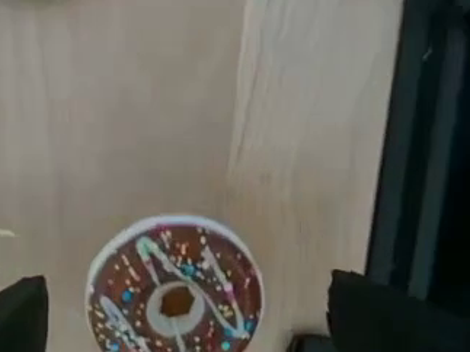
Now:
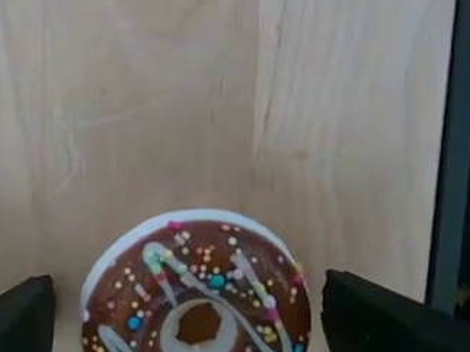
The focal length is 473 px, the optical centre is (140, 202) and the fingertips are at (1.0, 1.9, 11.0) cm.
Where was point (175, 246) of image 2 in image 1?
[160, 241]
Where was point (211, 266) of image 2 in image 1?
[186, 258]
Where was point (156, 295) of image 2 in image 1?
[144, 277]
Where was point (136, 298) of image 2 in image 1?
[128, 278]
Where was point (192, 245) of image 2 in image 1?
[173, 241]
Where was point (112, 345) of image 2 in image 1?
[110, 311]
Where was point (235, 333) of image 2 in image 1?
[202, 309]
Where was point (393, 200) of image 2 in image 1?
[338, 214]
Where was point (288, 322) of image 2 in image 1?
[242, 303]
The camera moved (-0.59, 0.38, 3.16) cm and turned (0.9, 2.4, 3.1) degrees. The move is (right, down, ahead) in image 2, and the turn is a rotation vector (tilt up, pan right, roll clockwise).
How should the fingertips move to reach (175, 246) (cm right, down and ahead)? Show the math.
Match in image 1: (160, 241)
Lens distortion: small
Corrected for the turn = (160, 241) rotated by (-0.9, -2.4, -3.1) degrees = (142, 248)
Disparity in x = 142 − 175 = -33 px
Pixels from centre = 142 − 140 = 2 px
Depth = (focal length × move right − pixels from centre × move ahead) ÷ disparity = (473 × (-0.59) − 2 × 3.16) ÷ (-33) = (-279.07 − 6.32) ÷ (-33) = -285.39 ÷ (-33) = 8.6 cm
Right of the camera = (x − centre x) × depth ÷ focal length = (175 − 140) × 8.6 ÷ 473 = 0.6 cm
Down from the camera = (y − centre y) × depth ÷ focal length = (246 − 202) × 8.6 ÷ 473 = 0.8 cm
From the fingertips = (right, down, depth) − fingertips = (0.6, 0.8, 8.6) − (1.0, 1.9, 11.0) = (-0.4, -1.1, -2.4) cm
Between the fingers? no
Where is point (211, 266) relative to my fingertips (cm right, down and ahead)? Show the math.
Match in image 1: (186, 258)
Lens distortion: small
Corrected for the turn = (186, 258) rotated by (-0.9, -2.4, -3.1) degrees = (169, 263)
Disparity in x = 169 − 211 = -42 px
Pixels from centre = 169 − 140 = 29 px
Depth = (focal length × move right − pixels from centre × move ahead) ÷ disparity = (473 × (-0.59) − 29 × 3.16) ÷ (-42) = (-279.07 − 91.64) ÷ (-42) = -370.71 ÷ (-42) = 8.8 cm
Right of the camera = (x − centre x) × depth ÷ focal length = (211 − 140) × 8.8 ÷ 473 = 1.3 cm
Down from the camera = (y − centre y) × depth ÷ focal length = (266 − 202) × 8.8 ÷ 473 = 1.2 cm
From the fingertips = (right, down, depth) − fingertips = (1.3, 1.2, 8.8) − (1.0, 1.9, 11.0) = (0.3, -0.7, -2.2) cm
Between the fingers? maybe
